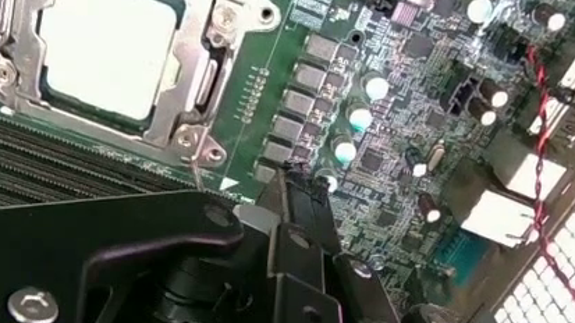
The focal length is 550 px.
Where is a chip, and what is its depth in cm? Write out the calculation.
Pixel: (109, 21)
Opposite edges: (41, 21), (163, 65)
Span in the image = √((163 − 41)² + (65 − 21)²) = 130 px
Actual span ≈ 4.4 cm
Depth = focal length × actual span ÷ span in the image = 550 × 4.4 ÷ 130 = 18.6 cm
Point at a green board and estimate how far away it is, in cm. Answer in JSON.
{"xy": [394, 113], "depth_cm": 20.5}
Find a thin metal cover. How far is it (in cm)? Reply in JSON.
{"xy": [22, 2], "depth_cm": 18.4}
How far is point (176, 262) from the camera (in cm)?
10.3
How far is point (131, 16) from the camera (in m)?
0.183
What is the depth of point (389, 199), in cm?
22.5
